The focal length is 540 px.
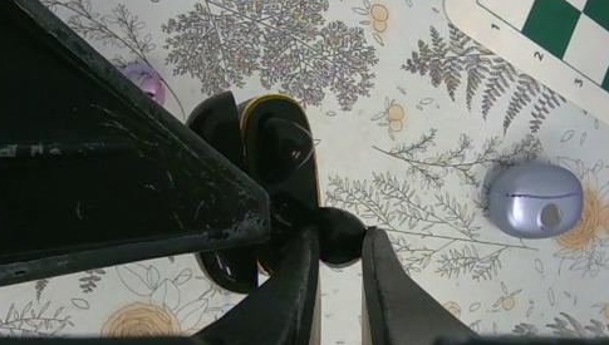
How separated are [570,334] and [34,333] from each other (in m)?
0.337

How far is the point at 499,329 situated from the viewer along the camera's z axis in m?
0.353

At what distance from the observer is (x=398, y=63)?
32.6 centimetres

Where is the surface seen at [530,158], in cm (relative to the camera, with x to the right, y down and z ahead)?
(15.2, -0.9, 35.3)

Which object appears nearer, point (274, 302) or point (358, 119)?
point (274, 302)

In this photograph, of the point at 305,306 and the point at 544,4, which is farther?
the point at 544,4

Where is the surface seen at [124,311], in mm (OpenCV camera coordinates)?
(-95, 74, 294)

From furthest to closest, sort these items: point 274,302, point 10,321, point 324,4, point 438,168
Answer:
point 438,168 > point 324,4 > point 10,321 > point 274,302

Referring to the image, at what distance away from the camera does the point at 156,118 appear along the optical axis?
0.387 ft

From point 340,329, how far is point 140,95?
0.243 metres

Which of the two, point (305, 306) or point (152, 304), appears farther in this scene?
point (152, 304)

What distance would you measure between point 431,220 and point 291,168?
0.206 metres

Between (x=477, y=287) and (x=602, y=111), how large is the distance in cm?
15.3

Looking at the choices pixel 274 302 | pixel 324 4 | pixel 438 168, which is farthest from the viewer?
pixel 438 168

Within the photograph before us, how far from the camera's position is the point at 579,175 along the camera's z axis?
363mm

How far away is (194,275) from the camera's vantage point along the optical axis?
0.302 metres

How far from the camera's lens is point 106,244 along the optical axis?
11.3cm

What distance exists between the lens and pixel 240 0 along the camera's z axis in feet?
0.989

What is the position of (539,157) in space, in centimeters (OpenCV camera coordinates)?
(15.8, -1.0, 35.5)

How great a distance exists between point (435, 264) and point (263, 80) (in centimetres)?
15.5

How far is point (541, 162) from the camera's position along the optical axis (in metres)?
0.355

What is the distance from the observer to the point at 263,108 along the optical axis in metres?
0.153

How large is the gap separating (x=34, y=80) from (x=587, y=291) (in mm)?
377
